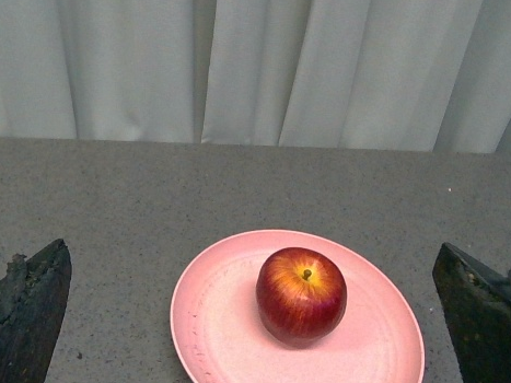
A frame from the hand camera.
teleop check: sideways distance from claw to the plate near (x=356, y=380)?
Right: 11.5 centimetres.

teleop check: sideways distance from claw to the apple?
Right: 6.7 centimetres.

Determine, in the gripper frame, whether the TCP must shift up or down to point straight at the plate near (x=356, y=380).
Down.

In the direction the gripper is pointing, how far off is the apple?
18.9 centimetres.

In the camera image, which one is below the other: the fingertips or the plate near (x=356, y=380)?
The plate near (x=356, y=380).

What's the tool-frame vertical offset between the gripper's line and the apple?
Down: 19.4 centimetres.

